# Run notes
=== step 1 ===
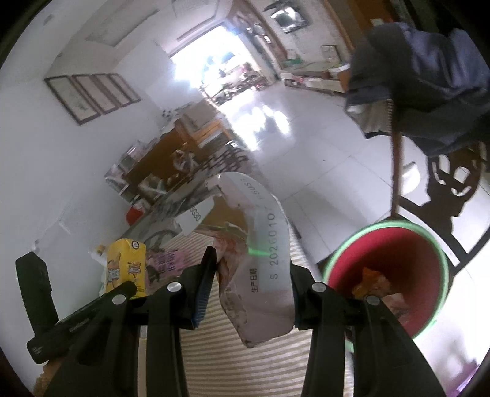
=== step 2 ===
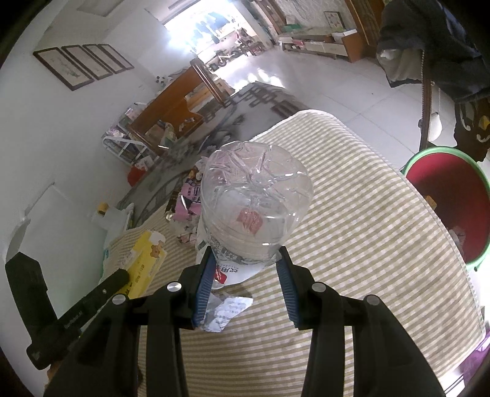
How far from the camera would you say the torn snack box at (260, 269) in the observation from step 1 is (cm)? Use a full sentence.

The torn snack box at (260, 269) in the observation from step 1 lies at roughly 8 centimeters from the camera.

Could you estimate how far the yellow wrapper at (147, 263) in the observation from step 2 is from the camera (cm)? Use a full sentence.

The distance from the camera to the yellow wrapper at (147, 263) in the observation from step 2 comes out to 19 centimeters.

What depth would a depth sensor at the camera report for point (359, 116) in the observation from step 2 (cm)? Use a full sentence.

The distance between the lens and point (359, 116) in the observation from step 2 is 116 centimeters.

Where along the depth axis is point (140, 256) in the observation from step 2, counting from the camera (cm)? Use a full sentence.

The scene depth at point (140, 256) in the observation from step 2 is 19 centimeters.

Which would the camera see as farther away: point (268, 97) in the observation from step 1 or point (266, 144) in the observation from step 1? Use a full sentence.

Depth comparison of point (268, 97) in the observation from step 1 and point (266, 144) in the observation from step 1: the farther is point (268, 97) in the observation from step 1.

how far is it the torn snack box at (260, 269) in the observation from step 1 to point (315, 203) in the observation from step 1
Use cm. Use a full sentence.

The torn snack box at (260, 269) in the observation from step 1 and point (315, 203) in the observation from step 1 are 126 centimeters apart.

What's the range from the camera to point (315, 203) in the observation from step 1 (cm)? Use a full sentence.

Measured from the camera, point (315, 203) in the observation from step 1 is 124 centimeters away.

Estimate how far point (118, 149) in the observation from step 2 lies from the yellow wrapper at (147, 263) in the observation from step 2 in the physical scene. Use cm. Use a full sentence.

Measured point to point, the yellow wrapper at (147, 263) in the observation from step 2 and point (118, 149) in the observation from step 2 are 114 centimeters apart.

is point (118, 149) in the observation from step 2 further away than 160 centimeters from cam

No

